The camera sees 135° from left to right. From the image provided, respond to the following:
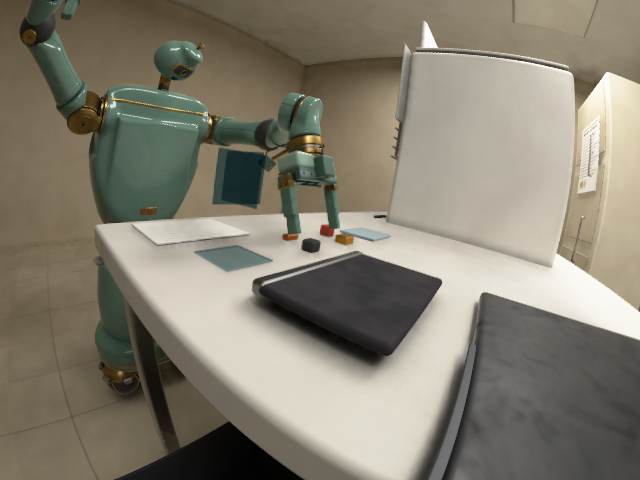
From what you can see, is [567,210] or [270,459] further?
[567,210]

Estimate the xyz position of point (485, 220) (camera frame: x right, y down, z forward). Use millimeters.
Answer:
(611, -72, 871)

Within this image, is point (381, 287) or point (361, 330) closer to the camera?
point (361, 330)

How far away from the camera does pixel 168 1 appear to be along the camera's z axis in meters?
1.998

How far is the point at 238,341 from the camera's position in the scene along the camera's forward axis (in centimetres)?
19.7

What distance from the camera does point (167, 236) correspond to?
0.412m

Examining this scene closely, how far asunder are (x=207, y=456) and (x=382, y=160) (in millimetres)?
3778

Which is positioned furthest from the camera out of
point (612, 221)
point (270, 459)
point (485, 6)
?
point (485, 6)

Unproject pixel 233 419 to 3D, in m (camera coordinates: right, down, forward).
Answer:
(-0.061, 0.128, 0.157)

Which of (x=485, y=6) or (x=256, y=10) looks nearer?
(x=485, y=6)

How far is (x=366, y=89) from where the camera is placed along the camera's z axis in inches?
143.71

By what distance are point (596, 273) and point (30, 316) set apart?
12.104 ft

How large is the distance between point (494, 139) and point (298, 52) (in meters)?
4.067

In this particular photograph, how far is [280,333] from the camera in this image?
0.220 meters

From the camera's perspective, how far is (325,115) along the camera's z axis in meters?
4.109

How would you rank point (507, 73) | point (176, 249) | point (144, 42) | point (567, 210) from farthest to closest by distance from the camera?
point (567, 210) > point (144, 42) > point (507, 73) > point (176, 249)

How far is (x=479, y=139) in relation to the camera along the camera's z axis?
84.5 cm

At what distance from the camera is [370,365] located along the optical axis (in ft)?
0.634

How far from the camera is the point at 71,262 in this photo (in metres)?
1.673

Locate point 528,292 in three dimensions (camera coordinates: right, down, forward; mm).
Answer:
(419, 105, 426)

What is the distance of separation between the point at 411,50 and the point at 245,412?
164.19 inches

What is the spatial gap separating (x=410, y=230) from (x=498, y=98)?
2.091 ft

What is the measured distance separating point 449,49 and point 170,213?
1.267m
